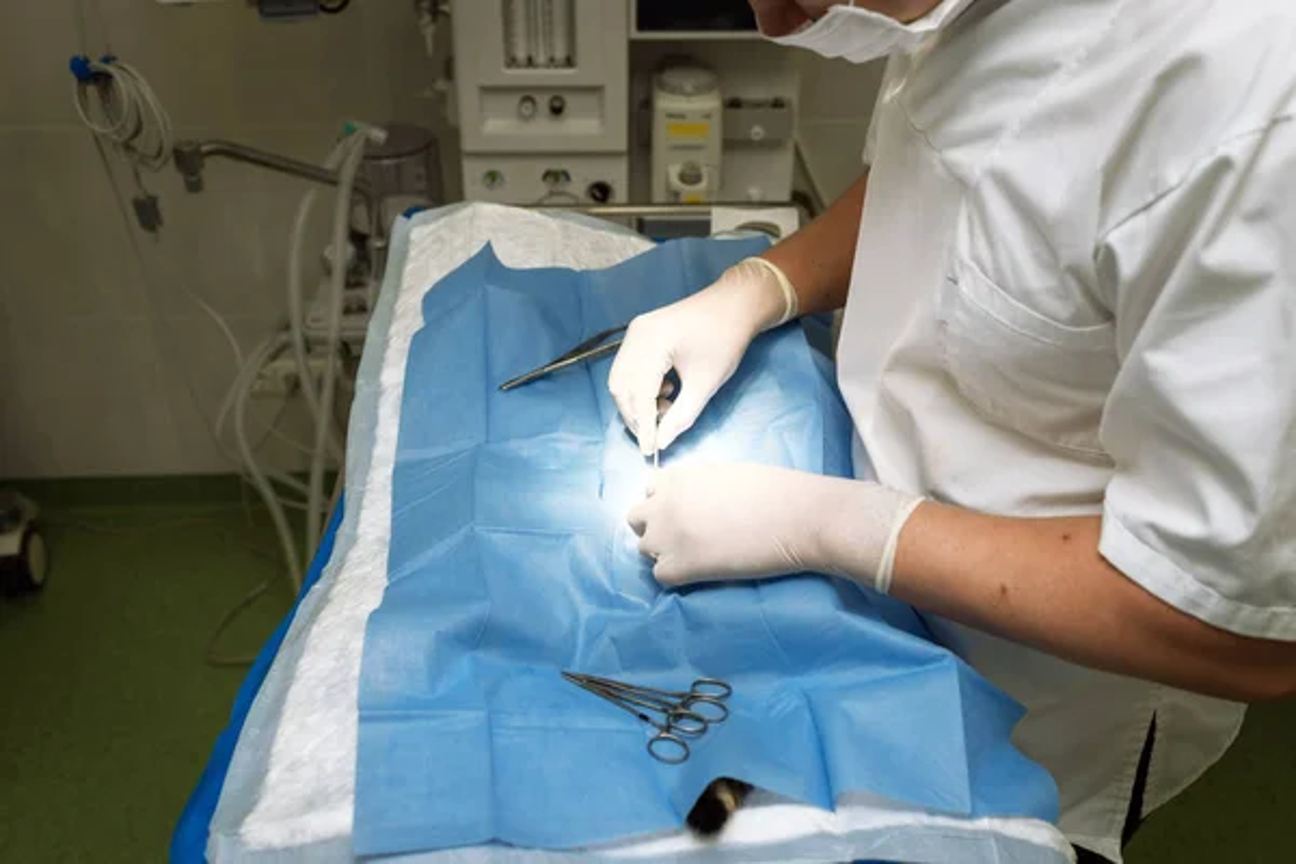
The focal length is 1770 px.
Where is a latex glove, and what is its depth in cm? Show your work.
Position in the image: (767, 525)
Edges: (627, 517), (901, 528)
Size in pixels = √((901 − 627)² + (528 − 517)²) = 274 px
Actual size ≈ 21.0 cm
Depth = focal length × actual size ÷ size in pixels = 1770 × 21.0 ÷ 274 = 135.7 cm
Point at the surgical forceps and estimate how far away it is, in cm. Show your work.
Position in the image: (590, 357)
Edges: (500, 385), (672, 370)
Size in pixels = √((672 − 500)² + (385 − 370)²) = 173 px
Actual size ≈ 15.9 cm
Depth = focal length × actual size ÷ size in pixels = 1770 × 15.9 ÷ 173 = 162.7 cm
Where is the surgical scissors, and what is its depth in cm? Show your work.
Position in the image: (666, 707)
Edges: (562, 675), (722, 722)
Size in pixels = √((722 − 562)² + (722 − 675)²) = 167 px
Actual size ≈ 12.1 cm
Depth = focal length × actual size ÷ size in pixels = 1770 × 12.1 ÷ 167 = 128.2 cm
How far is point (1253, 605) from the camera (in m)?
1.169
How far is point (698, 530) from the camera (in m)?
1.359
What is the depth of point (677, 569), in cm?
136.3
